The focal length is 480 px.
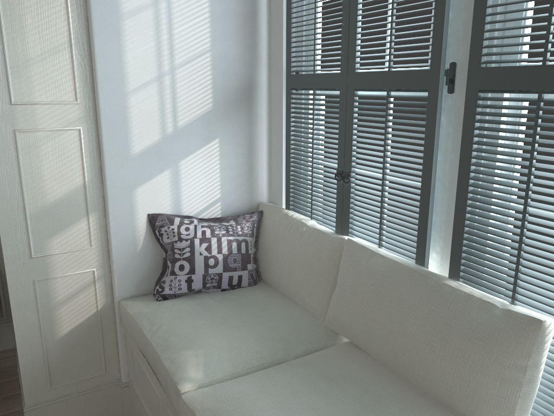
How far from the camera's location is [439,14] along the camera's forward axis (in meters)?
1.39

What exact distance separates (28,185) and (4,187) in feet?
0.28

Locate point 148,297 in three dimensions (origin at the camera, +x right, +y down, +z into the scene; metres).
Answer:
(-0.56, 0.39, 2.11)

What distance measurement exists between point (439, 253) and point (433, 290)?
0.18 metres

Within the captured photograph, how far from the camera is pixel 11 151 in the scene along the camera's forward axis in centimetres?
183

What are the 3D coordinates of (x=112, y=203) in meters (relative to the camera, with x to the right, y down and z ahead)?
(-0.69, -0.02, 2.03)

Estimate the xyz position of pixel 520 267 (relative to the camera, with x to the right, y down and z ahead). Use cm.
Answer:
(65, 16, 128)

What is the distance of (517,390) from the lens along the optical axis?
1.21m

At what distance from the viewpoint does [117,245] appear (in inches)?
81.8

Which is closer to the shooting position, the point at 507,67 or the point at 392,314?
the point at 507,67

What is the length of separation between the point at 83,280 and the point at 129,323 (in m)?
0.29

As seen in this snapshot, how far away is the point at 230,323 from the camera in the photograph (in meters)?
1.84

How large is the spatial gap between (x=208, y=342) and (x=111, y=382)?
2.70 ft

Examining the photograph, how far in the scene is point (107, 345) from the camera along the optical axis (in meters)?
2.19

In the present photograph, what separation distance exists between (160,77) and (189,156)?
0.36 m

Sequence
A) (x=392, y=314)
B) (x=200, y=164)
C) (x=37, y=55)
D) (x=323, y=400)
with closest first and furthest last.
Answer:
(x=323, y=400), (x=392, y=314), (x=37, y=55), (x=200, y=164)

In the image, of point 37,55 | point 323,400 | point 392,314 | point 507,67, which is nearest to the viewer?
point 507,67

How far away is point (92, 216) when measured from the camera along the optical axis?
2033mm

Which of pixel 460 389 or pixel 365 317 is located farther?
pixel 365 317

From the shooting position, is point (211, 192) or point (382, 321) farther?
point (211, 192)

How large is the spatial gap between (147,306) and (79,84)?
37.0 inches

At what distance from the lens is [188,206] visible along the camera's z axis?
7.25 feet

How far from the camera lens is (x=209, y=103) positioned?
7.07 ft
